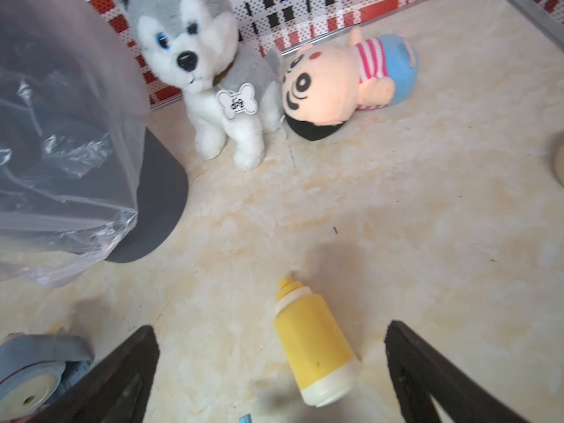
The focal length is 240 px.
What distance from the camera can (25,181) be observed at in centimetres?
18.6

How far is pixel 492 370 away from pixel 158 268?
0.389m

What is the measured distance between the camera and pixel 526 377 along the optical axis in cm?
20.5

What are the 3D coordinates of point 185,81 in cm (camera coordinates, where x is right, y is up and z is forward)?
(-10.7, 13.3, 25.3)

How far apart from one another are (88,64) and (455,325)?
399 mm

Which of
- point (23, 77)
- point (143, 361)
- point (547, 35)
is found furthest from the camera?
point (547, 35)

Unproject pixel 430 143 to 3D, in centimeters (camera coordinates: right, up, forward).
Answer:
(18.7, 8.1, 31.0)

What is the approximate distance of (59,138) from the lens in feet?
0.625

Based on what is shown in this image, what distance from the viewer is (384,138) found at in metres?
0.331

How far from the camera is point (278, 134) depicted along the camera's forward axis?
1.267ft

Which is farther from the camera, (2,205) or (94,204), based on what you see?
(94,204)

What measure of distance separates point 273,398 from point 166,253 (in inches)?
9.10

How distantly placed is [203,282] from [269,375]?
0.133 m

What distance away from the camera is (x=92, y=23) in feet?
0.702

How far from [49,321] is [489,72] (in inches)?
28.83

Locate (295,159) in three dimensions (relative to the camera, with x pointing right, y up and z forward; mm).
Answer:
(20, 73, 357)

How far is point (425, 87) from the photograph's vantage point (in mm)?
348

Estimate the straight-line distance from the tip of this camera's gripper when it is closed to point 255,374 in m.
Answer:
0.198

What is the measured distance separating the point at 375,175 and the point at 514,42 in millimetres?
264

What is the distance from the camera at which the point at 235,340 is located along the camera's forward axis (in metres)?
0.274

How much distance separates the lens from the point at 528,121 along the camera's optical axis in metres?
0.290

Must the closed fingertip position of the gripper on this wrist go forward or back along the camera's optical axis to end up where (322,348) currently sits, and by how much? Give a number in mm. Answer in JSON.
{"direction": "forward", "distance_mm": 79}

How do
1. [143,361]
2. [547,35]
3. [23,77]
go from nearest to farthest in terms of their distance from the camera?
1. [143,361]
2. [23,77]
3. [547,35]

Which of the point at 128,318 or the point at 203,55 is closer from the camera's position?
the point at 203,55

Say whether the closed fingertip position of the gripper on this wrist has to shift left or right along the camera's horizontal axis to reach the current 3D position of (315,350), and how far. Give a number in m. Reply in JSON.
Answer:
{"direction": "right", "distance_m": 0.029}

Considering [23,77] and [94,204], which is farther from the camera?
[94,204]

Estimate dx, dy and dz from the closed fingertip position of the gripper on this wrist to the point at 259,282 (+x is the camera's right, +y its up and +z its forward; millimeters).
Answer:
(-24, -32, 199)
